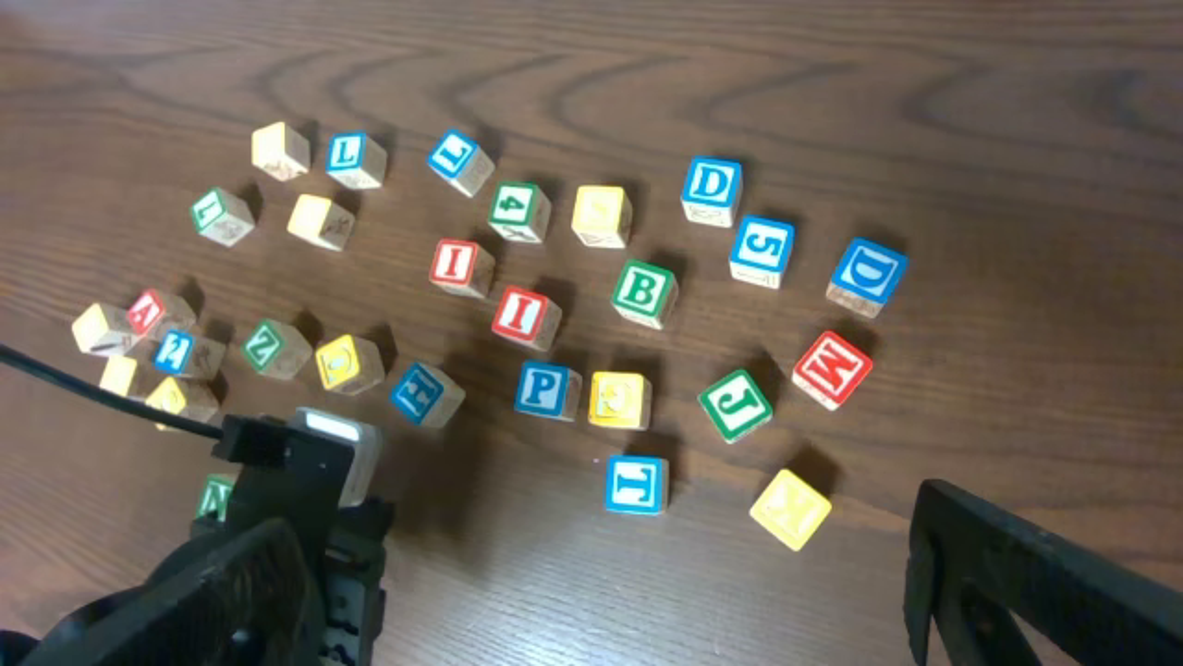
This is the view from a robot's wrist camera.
**How wide is the block at x=832, y=370, for grasping purposes (inches)? Tell me briefly.**
Close to 1.1 inches.

**Between the yellow cube at x=790, y=509 and the block at x=832, y=370, what's the distance (inches)? Tell me briefly.**
Approximately 3.0 inches.

**Where along the depth axis is the block at x=832, y=370, counting from the camera (inches)? Tell me briefly.**
Depth: 12.4 inches.

**Camera-to-yellow cube at x=790, y=509 range (inches)? Tell me briefly.**
12.0 inches, roughly.

